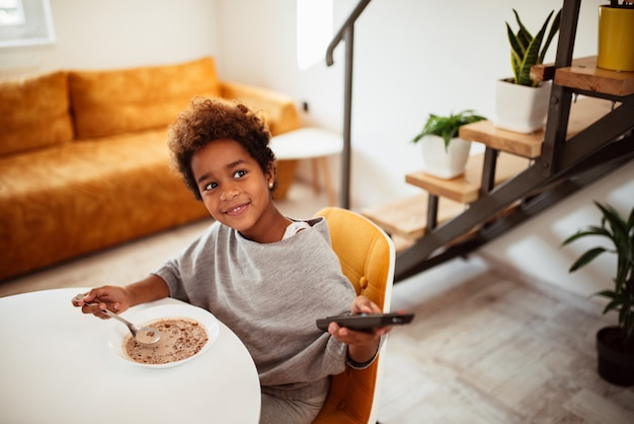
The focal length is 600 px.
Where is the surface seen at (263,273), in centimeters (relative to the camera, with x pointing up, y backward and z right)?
(-13, -123, -11)

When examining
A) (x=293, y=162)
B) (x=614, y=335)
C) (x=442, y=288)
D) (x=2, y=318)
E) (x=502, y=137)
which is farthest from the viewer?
(x=293, y=162)

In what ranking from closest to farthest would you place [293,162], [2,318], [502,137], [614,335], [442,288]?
[2,318], [502,137], [614,335], [442,288], [293,162]

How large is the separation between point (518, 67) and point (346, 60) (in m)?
0.70

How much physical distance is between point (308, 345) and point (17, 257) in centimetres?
204

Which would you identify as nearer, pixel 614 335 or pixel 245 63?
pixel 614 335

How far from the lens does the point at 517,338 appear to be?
2311mm

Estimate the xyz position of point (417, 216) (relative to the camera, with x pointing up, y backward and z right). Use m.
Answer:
(-0.02, -2.33, 0.40)

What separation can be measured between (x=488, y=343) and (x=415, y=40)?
1.40 m

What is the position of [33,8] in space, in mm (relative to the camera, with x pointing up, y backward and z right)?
(1167, -3420, -1626)

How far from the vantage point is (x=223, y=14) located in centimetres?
409

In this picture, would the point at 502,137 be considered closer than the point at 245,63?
Yes

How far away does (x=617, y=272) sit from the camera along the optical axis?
2135 millimetres

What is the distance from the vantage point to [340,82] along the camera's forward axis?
3311 mm

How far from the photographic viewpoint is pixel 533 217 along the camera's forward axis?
255cm

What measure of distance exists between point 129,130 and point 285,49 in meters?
1.06

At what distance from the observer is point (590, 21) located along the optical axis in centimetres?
214

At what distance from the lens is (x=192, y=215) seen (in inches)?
130

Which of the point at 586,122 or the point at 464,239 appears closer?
the point at 586,122

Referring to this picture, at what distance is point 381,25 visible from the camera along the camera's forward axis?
9.57ft

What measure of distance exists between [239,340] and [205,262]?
0.27 meters

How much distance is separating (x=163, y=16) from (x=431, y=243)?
2589 millimetres

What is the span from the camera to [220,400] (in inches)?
38.6
